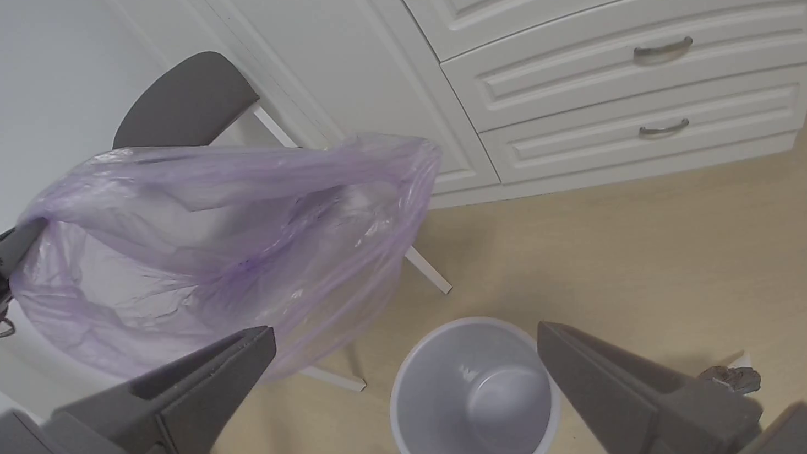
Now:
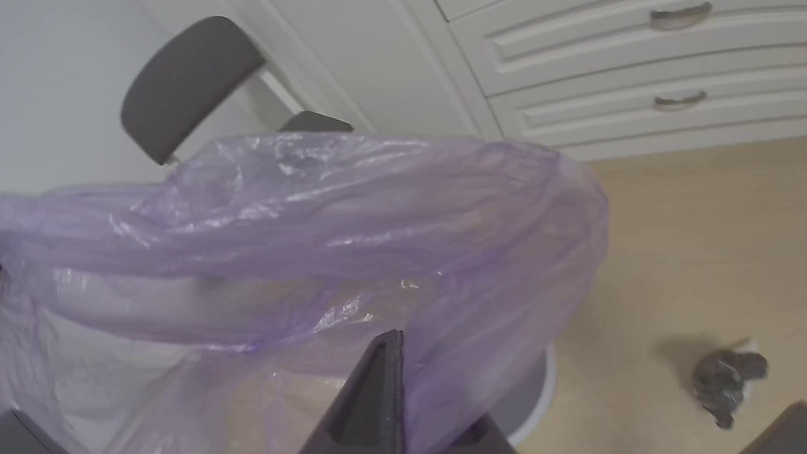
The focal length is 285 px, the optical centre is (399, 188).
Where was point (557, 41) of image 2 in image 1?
[545, 79]
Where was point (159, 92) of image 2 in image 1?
[152, 128]
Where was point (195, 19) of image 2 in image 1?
[188, 53]
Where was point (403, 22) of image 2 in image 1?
[397, 62]
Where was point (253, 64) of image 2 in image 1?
[249, 99]
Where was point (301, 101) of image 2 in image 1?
[295, 137]
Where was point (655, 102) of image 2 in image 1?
[640, 132]
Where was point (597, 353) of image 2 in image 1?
hidden
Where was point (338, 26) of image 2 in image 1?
[332, 65]
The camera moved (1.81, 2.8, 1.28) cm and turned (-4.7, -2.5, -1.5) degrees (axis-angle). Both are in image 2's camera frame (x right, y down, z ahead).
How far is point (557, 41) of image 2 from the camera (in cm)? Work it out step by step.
In image 1: (545, 79)
Lens distortion: too large to triangulate
Depth ~ 43.2 cm
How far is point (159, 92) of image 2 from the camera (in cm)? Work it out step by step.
In image 1: (152, 128)
Lens distortion: too large to triangulate
Depth ~ 54.1 cm
